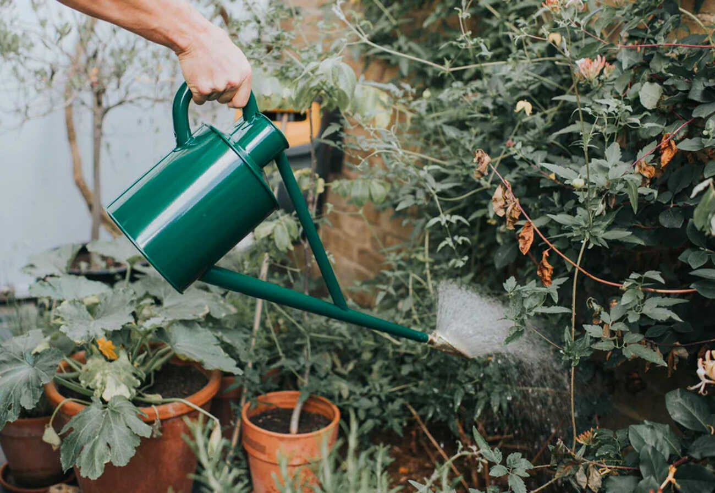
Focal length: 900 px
| true width of the potted plant @ 131,375 | 0.42 meters |
| the terracotta pot @ 286,442 span across | 0.17 meters |
| estimated width of the clay flower pot @ 150,452 | 0.27 meters |
| depth to the potted plant @ 131,375 | 1.48 meters |
| the terracotta pot @ 286,442 distance from viewpoint | 1.51 meters |
